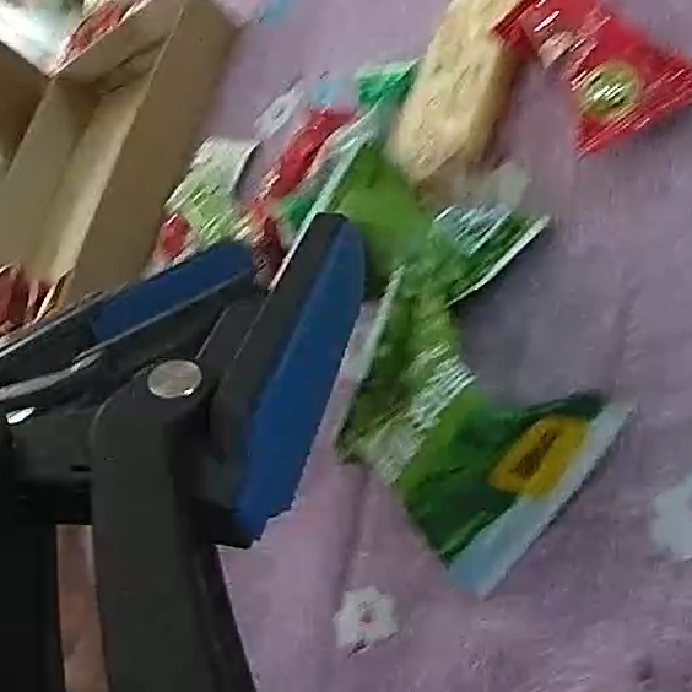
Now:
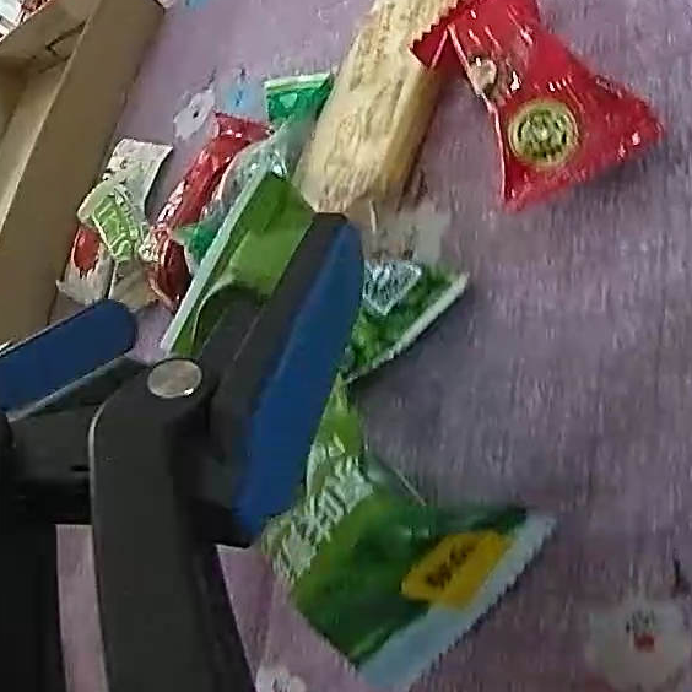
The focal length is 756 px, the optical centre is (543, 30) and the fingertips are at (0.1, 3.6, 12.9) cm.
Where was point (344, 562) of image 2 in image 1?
[446, 451]
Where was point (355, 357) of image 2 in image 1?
[449, 290]
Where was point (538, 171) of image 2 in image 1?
[605, 123]
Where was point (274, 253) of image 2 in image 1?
[377, 207]
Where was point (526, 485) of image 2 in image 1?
[602, 384]
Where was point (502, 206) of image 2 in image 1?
[575, 155]
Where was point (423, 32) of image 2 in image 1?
[498, 22]
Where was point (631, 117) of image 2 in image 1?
[682, 76]
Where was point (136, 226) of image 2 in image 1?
[227, 211]
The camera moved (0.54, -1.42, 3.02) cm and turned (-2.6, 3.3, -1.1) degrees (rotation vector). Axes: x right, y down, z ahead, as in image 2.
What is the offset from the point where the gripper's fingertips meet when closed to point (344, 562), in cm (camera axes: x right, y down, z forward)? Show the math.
Same point in image 1: (446, 451)
Lens distortion: too large to triangulate
Depth by eye ≈ 9.8 cm
Right of the camera ≈ -3.3 cm
Down from the camera ≈ 8.8 cm
From the fingertips = (right, down, depth) - fingertips = (-3.3, 8.8, 9.8) - (0.1, 3.6, 12.9) = (-3.4, 5.2, -3.1) cm
Between the fingers? no
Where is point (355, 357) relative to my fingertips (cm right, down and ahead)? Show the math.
Same point in image 1: (449, 290)
Lens distortion: too large to triangulate
Depth by eye ≈ 15.0 cm
Right of the camera ≈ -4.1 cm
Down from the camera ≈ 7.1 cm
From the fingertips = (right, down, depth) - fingertips = (-4.1, 7.1, 15.0) - (0.1, 3.6, 12.9) = (-4.2, 3.5, 2.1) cm
Between the fingers? no
